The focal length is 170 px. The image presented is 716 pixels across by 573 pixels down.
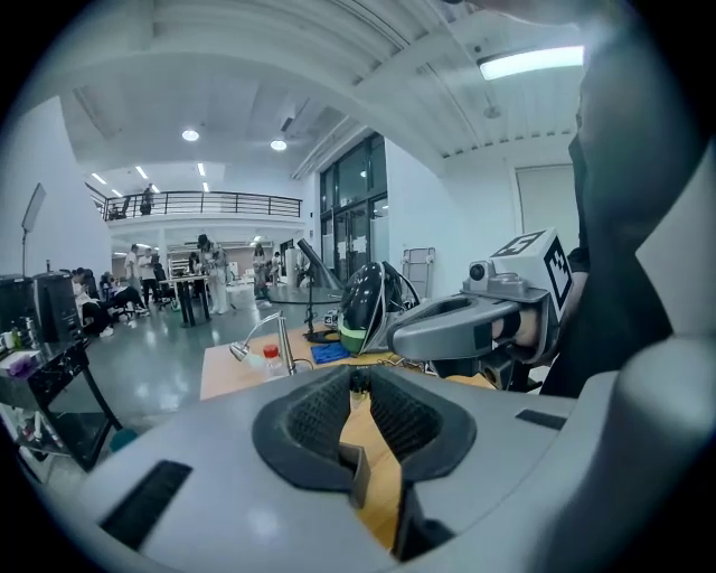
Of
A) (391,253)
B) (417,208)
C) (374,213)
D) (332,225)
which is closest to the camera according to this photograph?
(417,208)

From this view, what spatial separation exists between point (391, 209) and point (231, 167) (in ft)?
16.795

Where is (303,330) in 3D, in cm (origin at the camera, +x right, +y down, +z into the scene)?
(-32.4, 27.2, 95.9)

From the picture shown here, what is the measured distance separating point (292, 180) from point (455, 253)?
5.895 meters

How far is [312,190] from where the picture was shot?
207.92 inches

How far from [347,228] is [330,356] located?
451.7 cm

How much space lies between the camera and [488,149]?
1839 millimetres

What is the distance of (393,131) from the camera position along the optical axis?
152.9 centimetres

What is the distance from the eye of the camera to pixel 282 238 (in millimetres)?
5815

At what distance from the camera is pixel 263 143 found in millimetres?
3858

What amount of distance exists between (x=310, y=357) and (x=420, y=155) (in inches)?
108.10

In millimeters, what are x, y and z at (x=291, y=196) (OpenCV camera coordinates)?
(-2430, -3231, 5499)

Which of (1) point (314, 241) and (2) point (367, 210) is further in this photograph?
(1) point (314, 241)

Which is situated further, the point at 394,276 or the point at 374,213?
the point at 374,213

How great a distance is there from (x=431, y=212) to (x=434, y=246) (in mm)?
641

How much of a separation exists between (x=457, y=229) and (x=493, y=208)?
67.9 centimetres

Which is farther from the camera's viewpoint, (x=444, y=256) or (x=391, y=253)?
(x=391, y=253)

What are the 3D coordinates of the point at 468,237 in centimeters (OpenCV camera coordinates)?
(177.2, -76.3, 239.3)

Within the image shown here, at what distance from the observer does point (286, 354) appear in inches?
20.45

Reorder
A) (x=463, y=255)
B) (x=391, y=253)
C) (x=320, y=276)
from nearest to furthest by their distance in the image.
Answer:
(x=320, y=276), (x=463, y=255), (x=391, y=253)

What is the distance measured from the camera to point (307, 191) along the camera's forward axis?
5.505 meters

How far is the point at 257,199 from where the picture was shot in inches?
189.41

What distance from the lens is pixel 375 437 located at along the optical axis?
322 mm
